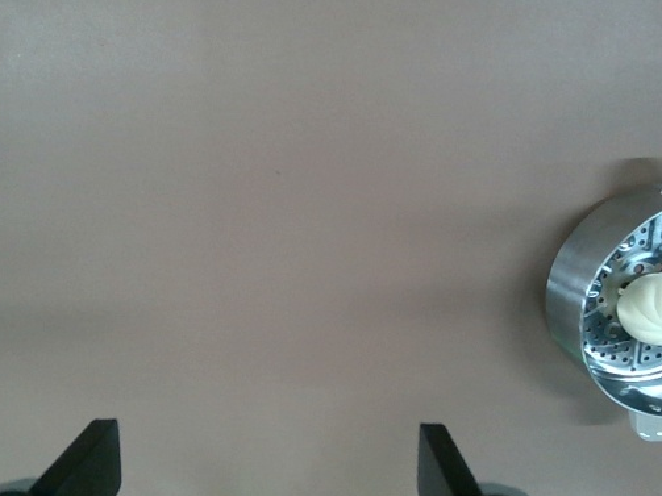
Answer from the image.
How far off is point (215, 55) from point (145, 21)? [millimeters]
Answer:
73 millimeters
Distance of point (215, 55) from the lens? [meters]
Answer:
0.492 meters
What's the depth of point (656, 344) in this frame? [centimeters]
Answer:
56.1 centimeters
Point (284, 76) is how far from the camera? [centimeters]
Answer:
50.1 centimeters
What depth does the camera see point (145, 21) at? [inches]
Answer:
18.9 inches
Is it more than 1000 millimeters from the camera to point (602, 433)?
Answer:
no
